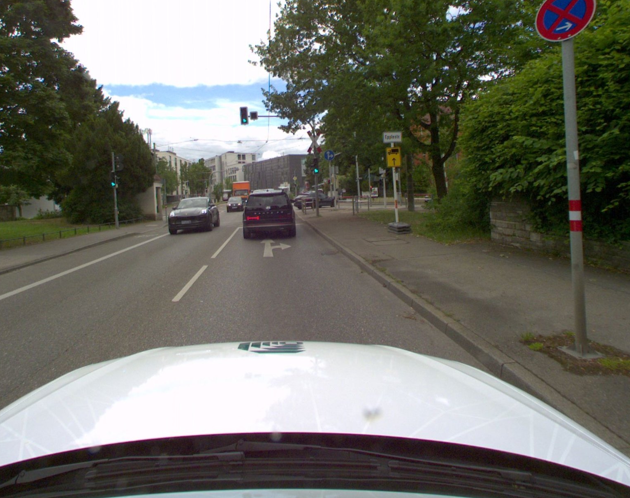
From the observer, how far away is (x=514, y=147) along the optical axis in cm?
719

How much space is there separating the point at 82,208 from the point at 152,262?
62.6ft

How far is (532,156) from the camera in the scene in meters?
6.83

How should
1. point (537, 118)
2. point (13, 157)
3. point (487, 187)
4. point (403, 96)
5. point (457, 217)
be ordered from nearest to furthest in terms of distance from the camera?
point (537, 118) → point (487, 187) → point (457, 217) → point (13, 157) → point (403, 96)

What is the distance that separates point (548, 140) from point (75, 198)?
2577 cm

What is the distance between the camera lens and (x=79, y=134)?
22.5 meters

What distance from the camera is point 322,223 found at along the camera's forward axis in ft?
55.6

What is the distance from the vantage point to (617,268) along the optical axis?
666 centimetres

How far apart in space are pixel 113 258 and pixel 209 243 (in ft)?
10.0

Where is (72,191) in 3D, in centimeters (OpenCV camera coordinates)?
(-1595, -363, 2417)

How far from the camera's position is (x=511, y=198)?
29.6 ft

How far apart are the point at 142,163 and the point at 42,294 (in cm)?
2085

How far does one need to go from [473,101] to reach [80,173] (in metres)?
22.7

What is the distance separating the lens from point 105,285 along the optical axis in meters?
6.97

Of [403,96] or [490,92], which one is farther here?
[403,96]

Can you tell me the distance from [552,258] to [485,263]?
3.90 ft

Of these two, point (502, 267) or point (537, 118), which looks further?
point (502, 267)

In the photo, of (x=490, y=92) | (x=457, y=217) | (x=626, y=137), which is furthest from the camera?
(x=457, y=217)

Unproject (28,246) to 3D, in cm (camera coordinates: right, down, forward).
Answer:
(-1084, -5, 1398)

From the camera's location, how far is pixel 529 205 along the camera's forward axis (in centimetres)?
844

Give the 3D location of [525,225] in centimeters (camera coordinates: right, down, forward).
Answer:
(415, -53, 863)

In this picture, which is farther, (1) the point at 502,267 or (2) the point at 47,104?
(2) the point at 47,104

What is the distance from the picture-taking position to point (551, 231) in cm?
771
